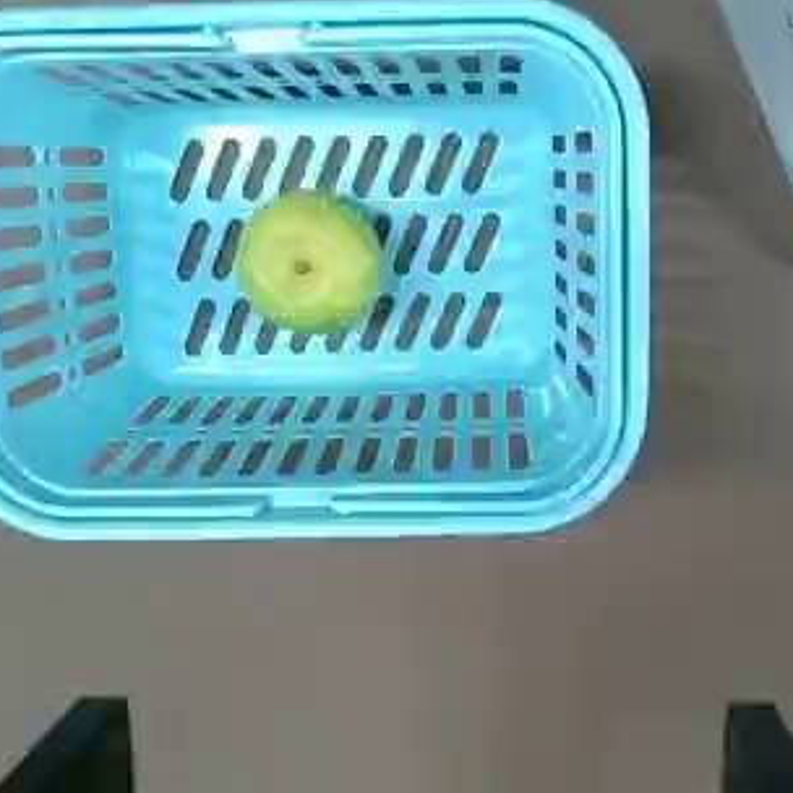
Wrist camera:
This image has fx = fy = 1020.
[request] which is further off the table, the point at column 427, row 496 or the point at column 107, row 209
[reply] The point at column 427, row 496 is higher.
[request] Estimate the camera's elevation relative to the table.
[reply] The camera is at 616 millimeters.
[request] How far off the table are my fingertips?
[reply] The drop is 474 millimeters.
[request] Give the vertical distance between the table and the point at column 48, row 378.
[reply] It's 106 millimeters up.
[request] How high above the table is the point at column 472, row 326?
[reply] It's 0 millimeters up.
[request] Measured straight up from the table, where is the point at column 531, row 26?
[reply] Its height is 178 millimeters.
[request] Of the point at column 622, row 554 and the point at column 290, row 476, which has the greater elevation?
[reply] It's the point at column 290, row 476.
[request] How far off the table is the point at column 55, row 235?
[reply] Its height is 83 millimeters.
